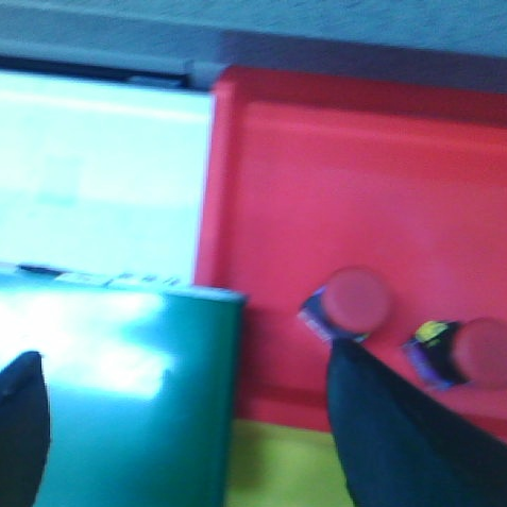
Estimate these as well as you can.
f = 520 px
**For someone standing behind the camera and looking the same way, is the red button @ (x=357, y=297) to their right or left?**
right

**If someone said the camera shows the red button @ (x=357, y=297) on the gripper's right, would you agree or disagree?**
agree

